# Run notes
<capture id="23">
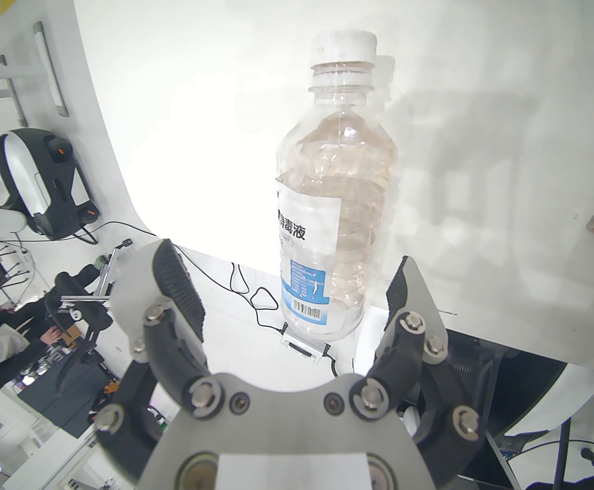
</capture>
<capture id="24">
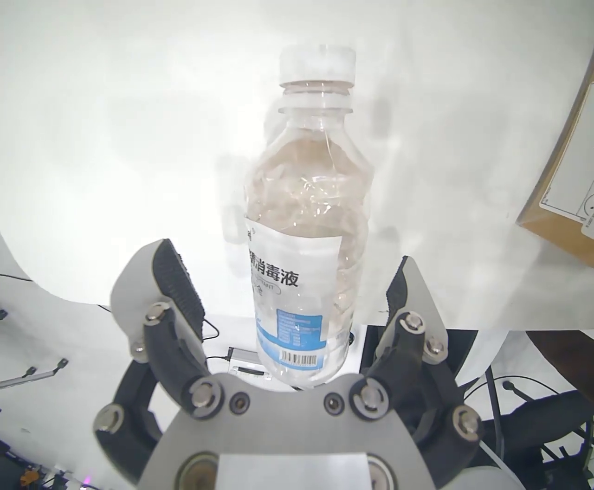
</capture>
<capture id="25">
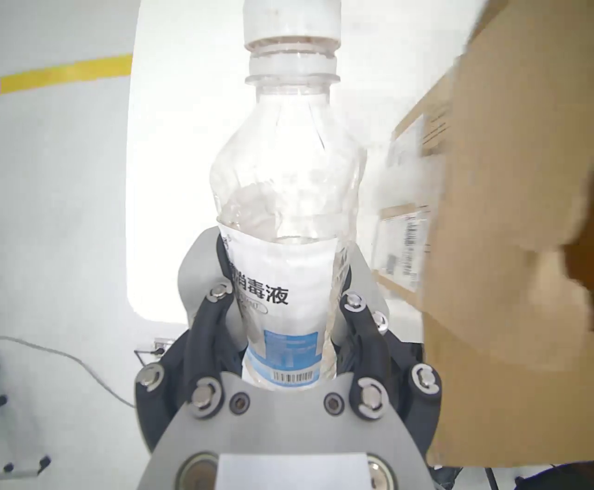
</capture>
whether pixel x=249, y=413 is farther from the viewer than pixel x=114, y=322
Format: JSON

{"result": false}

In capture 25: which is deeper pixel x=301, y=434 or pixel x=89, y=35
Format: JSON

{"result": "pixel x=89, y=35"}

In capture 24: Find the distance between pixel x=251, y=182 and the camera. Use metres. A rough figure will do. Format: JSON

{"result_m": 0.09}

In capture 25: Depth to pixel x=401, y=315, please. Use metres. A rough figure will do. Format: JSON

{"result_m": 0.37}

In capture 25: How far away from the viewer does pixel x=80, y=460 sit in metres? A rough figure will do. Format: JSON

{"result_m": 1.10}

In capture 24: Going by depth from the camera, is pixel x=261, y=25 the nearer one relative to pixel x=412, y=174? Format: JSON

{"result": true}

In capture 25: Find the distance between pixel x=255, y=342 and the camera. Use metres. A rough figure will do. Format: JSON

{"result_m": 0.11}

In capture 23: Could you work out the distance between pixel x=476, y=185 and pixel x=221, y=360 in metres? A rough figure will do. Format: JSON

{"result_m": 2.10}

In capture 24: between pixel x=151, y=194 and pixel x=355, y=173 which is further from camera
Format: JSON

{"result": "pixel x=151, y=194"}

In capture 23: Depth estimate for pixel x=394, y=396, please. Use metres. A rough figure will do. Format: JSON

{"result_m": 0.06}

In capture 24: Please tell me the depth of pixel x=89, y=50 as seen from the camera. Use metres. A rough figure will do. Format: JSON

{"result_m": 0.11}

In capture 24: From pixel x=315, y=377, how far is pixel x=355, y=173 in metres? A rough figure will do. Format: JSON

{"result_m": 0.12}

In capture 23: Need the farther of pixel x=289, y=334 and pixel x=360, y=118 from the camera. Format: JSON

{"result": "pixel x=289, y=334"}

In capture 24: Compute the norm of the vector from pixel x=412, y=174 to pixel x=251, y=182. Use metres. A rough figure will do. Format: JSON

{"result_m": 0.10}

